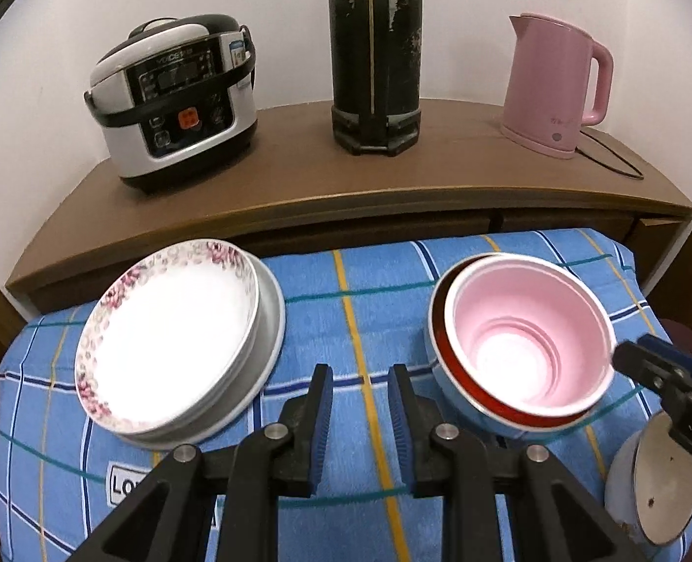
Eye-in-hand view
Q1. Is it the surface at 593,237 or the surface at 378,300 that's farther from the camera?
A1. The surface at 593,237

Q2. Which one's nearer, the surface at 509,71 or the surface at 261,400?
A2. The surface at 261,400

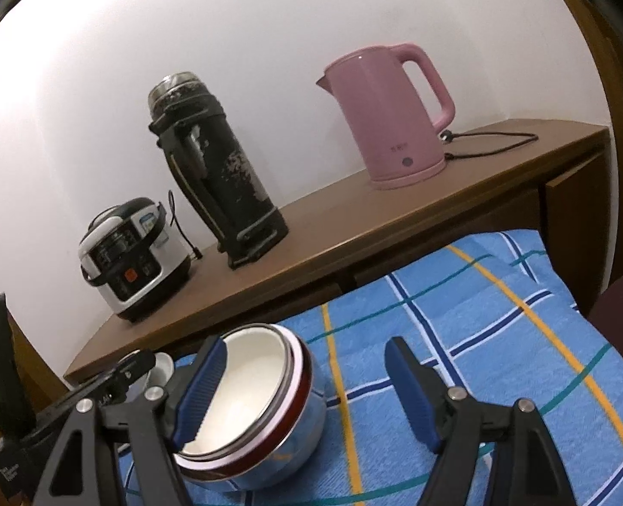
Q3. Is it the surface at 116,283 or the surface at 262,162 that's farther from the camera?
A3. The surface at 262,162

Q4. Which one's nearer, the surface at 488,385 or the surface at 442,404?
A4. The surface at 442,404

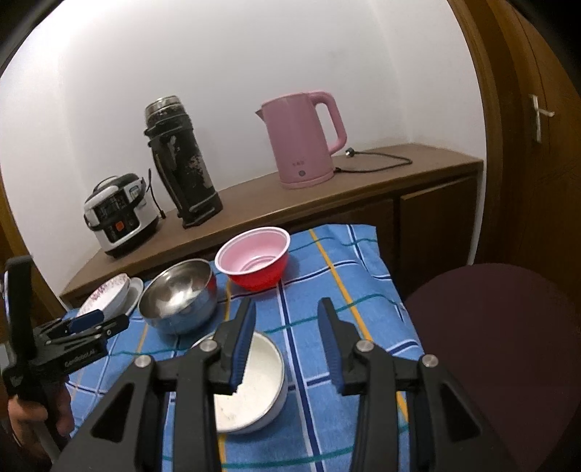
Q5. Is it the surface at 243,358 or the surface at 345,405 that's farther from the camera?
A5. The surface at 345,405

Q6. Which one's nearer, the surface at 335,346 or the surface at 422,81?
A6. The surface at 335,346

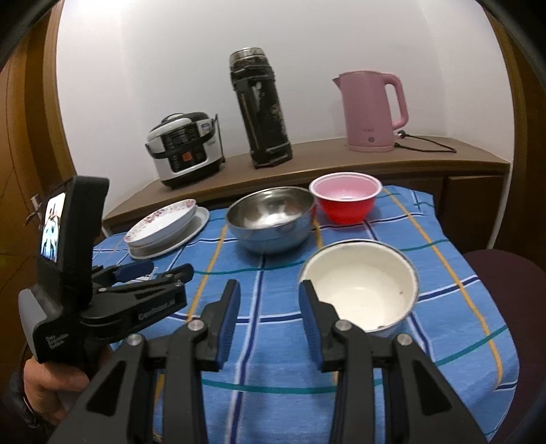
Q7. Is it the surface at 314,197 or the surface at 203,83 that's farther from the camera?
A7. The surface at 203,83

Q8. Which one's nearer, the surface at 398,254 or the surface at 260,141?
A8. The surface at 398,254

